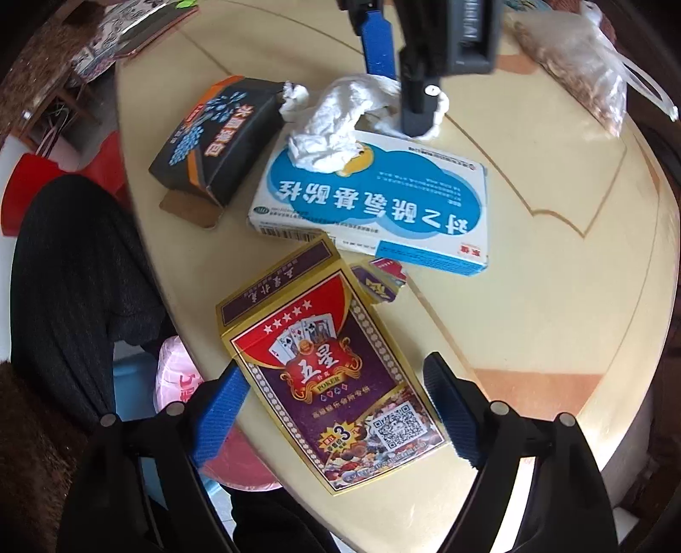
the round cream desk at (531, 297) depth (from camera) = 12.3 cm
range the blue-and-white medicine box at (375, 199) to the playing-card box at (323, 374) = 7.4 cm
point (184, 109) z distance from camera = 15.1 cm
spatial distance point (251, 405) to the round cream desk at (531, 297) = 16.8 cm
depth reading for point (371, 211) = 10.5 cm
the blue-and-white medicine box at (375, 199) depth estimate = 10.6 cm
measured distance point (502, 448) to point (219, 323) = 11.1 cm
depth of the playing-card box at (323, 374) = 9.4 cm
